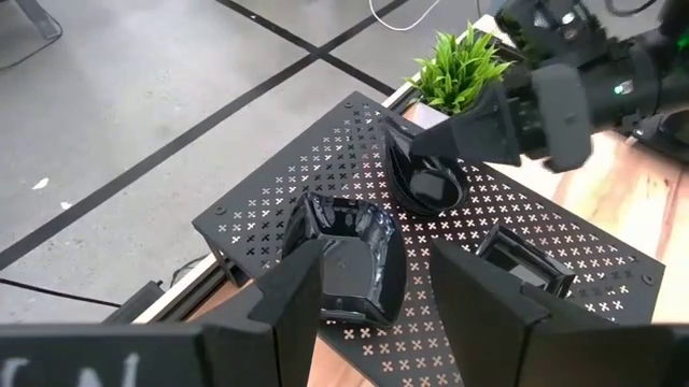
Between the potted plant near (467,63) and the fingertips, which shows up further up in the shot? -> The potted plant near (467,63).
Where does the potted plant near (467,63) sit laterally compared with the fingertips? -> Right: 13.2 cm.
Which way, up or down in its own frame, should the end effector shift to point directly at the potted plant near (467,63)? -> Up.
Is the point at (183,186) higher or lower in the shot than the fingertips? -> Higher.
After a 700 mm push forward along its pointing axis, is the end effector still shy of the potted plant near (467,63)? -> No.
